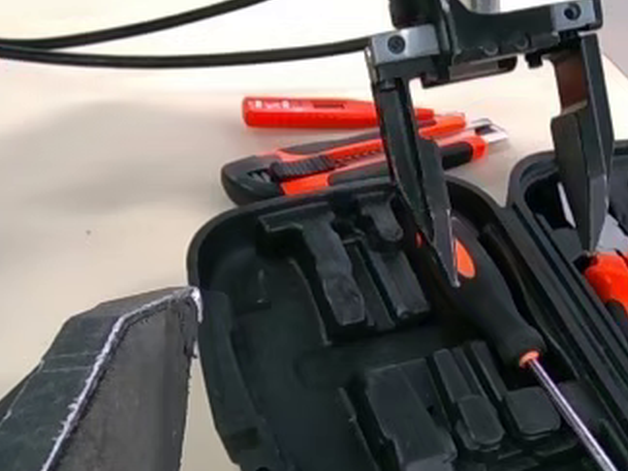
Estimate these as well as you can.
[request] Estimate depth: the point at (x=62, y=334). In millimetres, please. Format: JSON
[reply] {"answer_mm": 76}
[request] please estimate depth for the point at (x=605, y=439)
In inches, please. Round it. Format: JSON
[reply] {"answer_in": 10}
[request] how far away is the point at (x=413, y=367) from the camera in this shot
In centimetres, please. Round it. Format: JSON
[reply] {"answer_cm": 29}
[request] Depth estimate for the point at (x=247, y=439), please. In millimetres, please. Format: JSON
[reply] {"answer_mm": 255}
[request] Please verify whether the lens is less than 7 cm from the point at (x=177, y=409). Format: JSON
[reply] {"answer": false}
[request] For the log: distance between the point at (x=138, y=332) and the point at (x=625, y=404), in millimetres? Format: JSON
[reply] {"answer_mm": 234}
